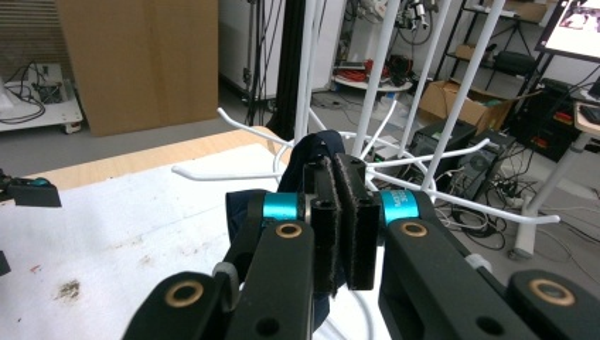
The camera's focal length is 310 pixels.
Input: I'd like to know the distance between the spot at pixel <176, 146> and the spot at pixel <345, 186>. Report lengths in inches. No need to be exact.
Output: around 22 in
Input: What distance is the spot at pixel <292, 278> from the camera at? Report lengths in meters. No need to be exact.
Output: around 0.06 m
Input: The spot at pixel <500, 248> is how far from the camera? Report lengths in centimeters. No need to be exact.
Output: around 142 cm
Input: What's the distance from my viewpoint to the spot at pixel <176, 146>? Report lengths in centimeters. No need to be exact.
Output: around 59 cm
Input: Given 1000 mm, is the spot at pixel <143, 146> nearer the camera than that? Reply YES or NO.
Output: NO
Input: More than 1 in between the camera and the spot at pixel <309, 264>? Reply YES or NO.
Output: YES
